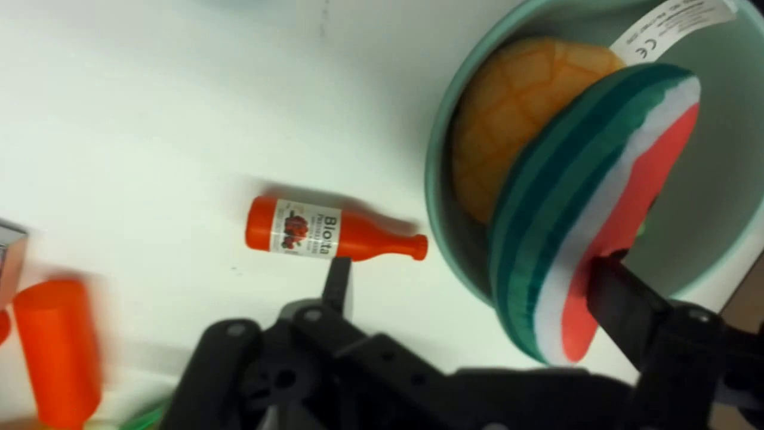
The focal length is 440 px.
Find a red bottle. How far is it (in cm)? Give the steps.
Location: (298, 229)
Edge pixels: (248, 220), (427, 250)
Size in the image = √((427 - 248)² + (250 - 220)²) = 181 px
Actual size ≈ 10.8 cm
Distance = focal length × actual size / size in the image = 440 × 10.8 / 181 = 26.3 cm
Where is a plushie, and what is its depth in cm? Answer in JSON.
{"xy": [590, 169], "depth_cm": 14.2}
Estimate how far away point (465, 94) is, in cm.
21.4
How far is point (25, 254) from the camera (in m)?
0.271
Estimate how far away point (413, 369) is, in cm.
8.9
